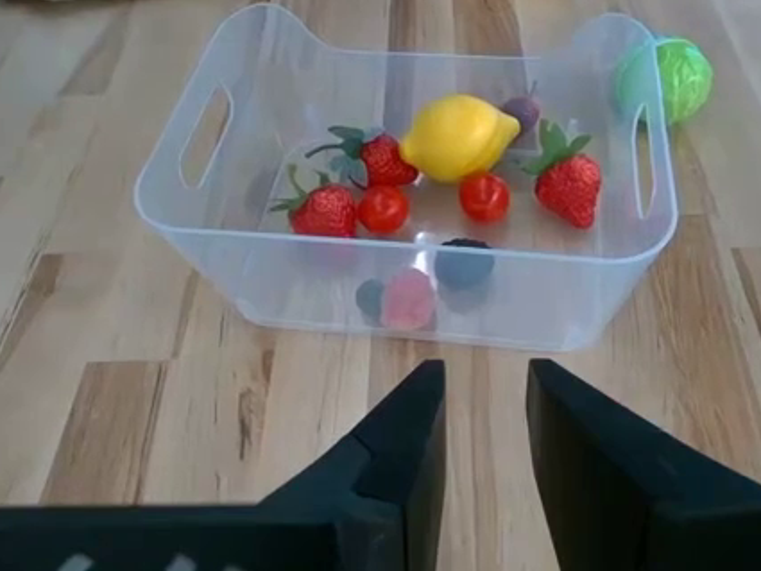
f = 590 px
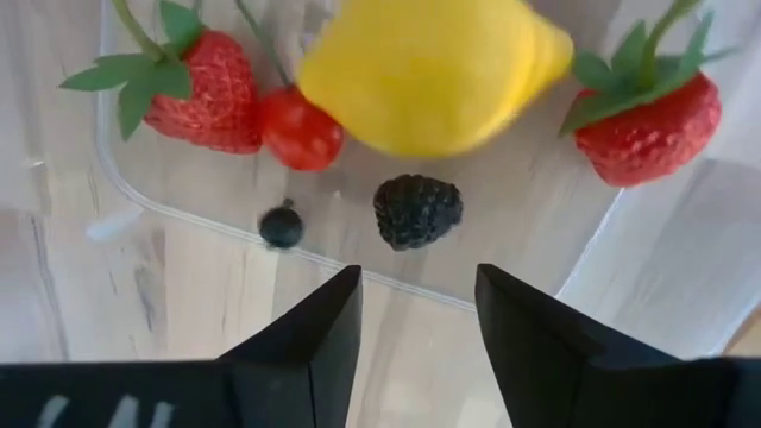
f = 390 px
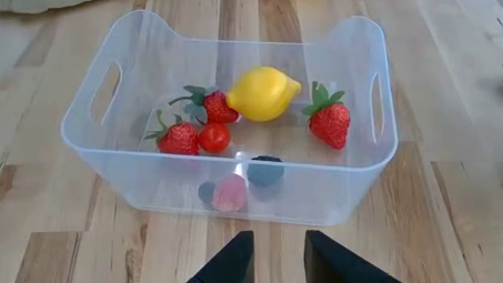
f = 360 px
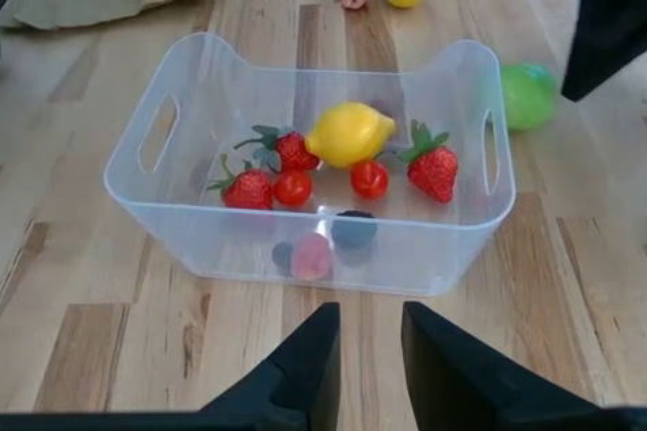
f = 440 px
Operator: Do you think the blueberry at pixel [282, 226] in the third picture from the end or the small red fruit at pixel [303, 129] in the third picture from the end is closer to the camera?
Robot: The small red fruit.
